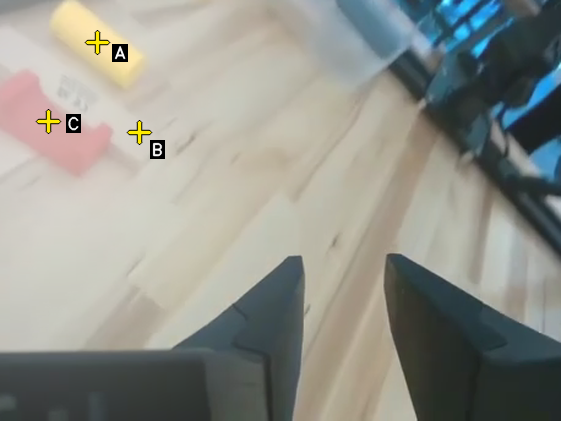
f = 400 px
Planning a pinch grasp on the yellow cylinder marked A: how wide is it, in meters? Approximately 0.03 meters.
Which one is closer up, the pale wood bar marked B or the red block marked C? It's the red block.
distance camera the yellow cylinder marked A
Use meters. Looks like 0.28 meters.
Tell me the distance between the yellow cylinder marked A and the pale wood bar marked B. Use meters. Roughly 0.07 meters.
